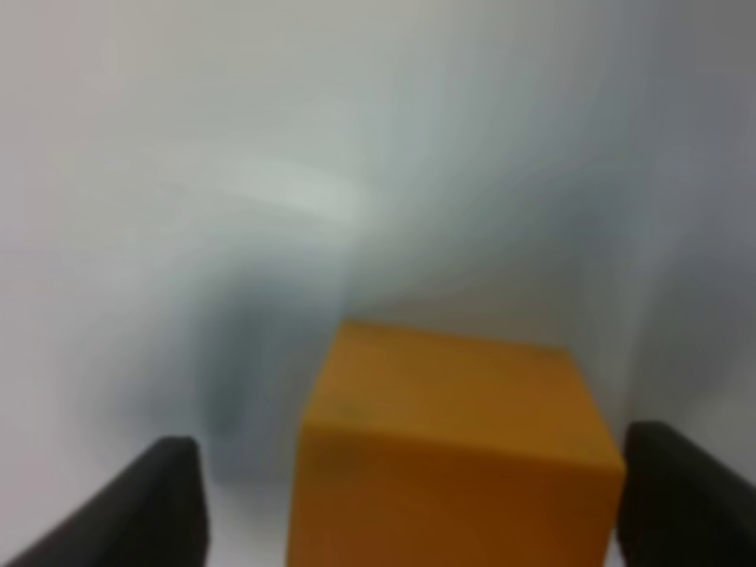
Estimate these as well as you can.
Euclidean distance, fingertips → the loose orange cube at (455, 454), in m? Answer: About 0.030 m.
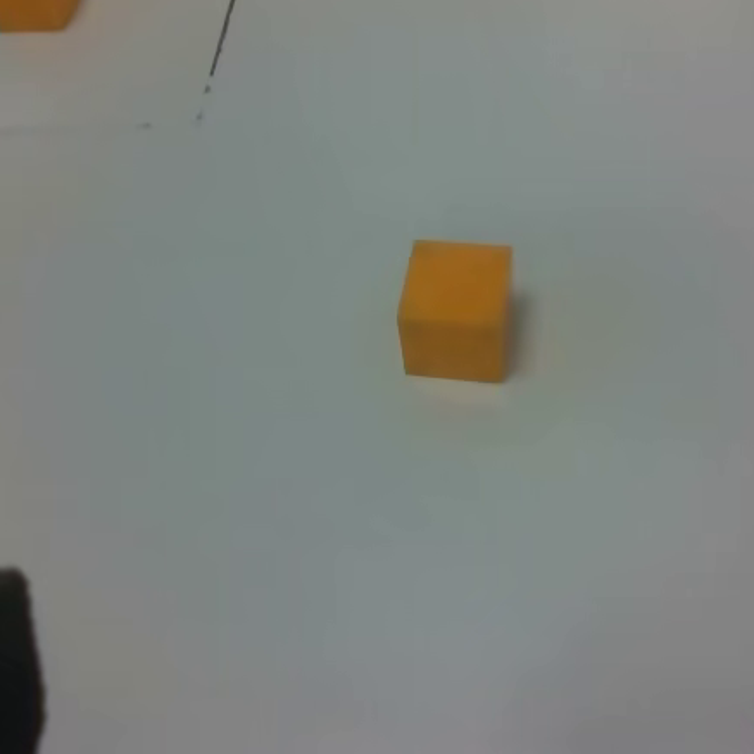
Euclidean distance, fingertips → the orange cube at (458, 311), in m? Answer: About 0.279 m.
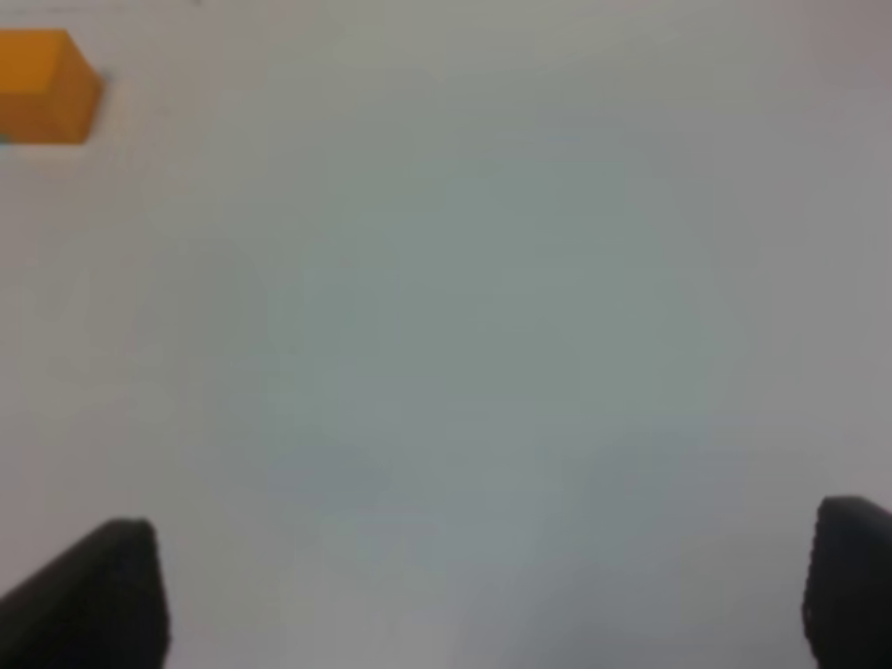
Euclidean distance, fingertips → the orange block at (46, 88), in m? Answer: About 0.358 m.
